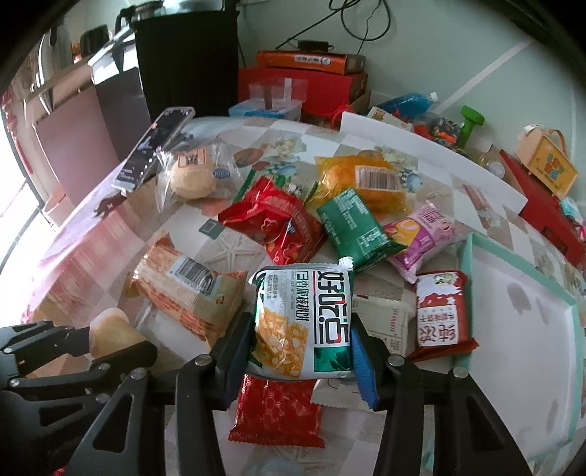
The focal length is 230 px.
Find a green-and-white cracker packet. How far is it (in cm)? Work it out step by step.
Position in the image: (304, 315)
Endpoints: (253, 321), (350, 322)
Size in pixels = √((350 - 253)² + (322 - 321)²) = 97 px
True size ≈ 4.7 cm
Depth = focal length × true size / size in pixels = 230 × 4.7 / 97 = 11.1 cm
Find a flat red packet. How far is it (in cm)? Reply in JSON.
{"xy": [278, 414], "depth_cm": 11.5}
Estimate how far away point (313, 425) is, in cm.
11.2
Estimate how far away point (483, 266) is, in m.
0.20
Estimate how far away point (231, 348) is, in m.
0.08
